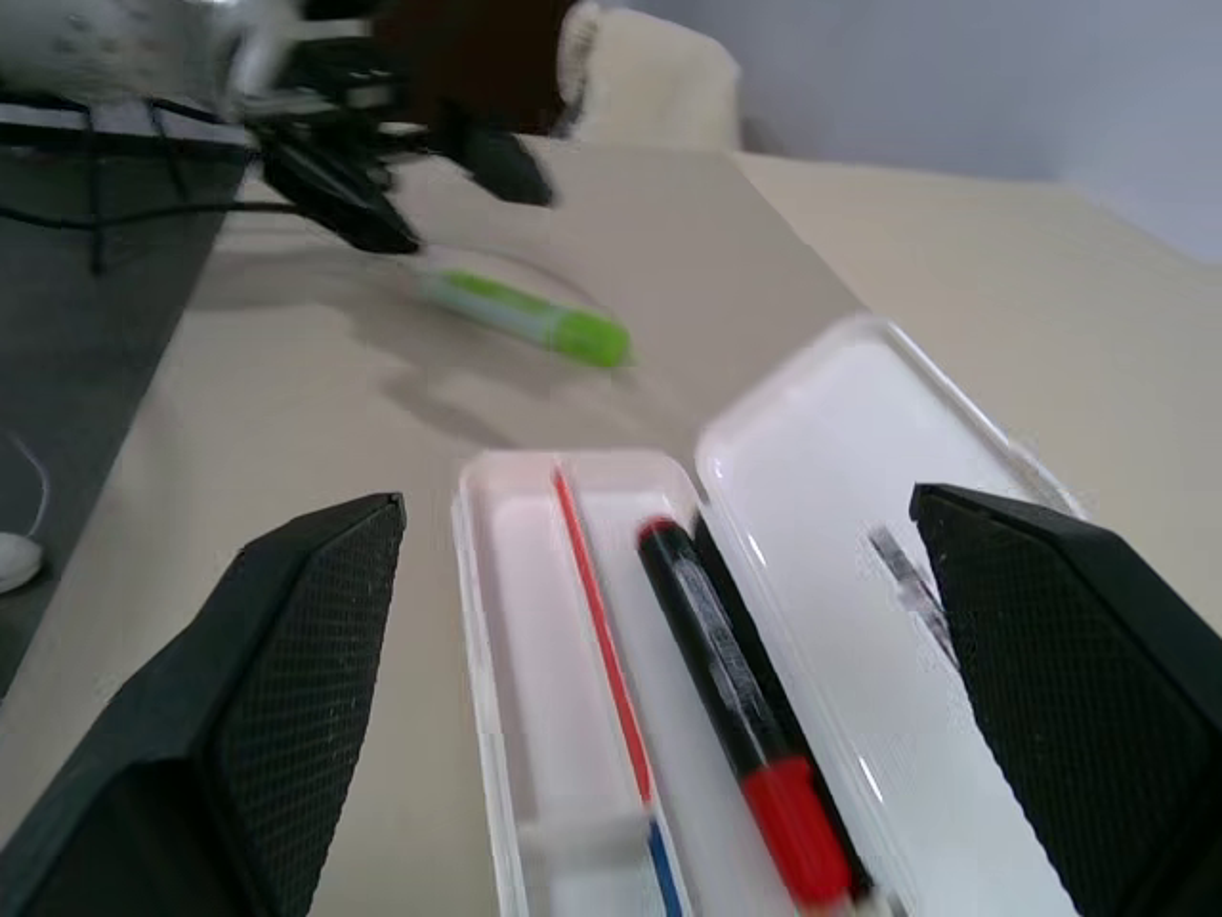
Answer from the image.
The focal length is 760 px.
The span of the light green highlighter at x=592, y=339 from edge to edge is 1.0 in.
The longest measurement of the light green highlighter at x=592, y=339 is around 4.6 in.
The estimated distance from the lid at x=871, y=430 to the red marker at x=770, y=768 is 4.5 in.
